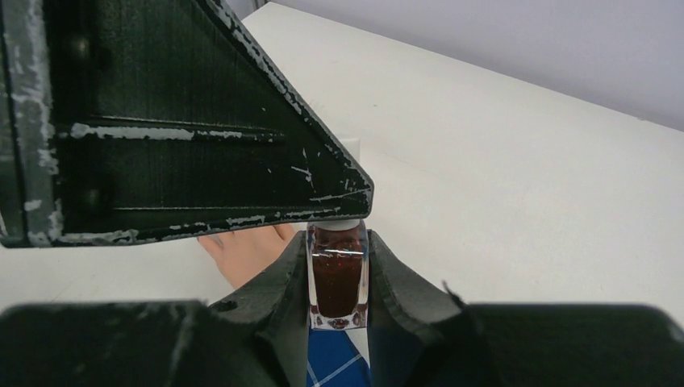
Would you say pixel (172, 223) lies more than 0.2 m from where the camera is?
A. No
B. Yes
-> A
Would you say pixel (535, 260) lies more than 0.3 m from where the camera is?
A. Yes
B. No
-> A
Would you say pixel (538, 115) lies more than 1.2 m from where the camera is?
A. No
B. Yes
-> A
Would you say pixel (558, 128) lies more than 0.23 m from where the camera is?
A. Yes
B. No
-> A
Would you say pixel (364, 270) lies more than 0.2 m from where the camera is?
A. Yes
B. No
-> B
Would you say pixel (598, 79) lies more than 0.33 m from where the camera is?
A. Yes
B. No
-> A
